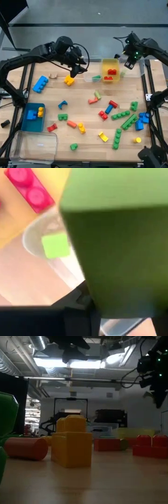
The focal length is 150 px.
Given the light green block seen at [141, 238] and the spot at pixel [16, 262], return the one closer to the camera. Return JSON.
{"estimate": "light green block seen at [141, 238]"}

what is distance of the small green cube seen at [55, 245] to the camera
Report lengths in mm. Return JSON.
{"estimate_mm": 195}

Find the distance between the spot at pixel [31, 246] and the camera. Report lengths in mm. Return JSON.
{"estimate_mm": 192}

Any idea how far the small green cube seen at [55, 245] is from the light green block seen at [141, 238] in mm? Return JSON.
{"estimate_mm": 164}

What depth does the camera see the spot at pixel [15, 279] at in mm? Return JSON.
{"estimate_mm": 262}

Compared with the spot at pixel [1, 287], is the spot at pixel [150, 282] farther from the camera? Return JSON.
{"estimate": false}

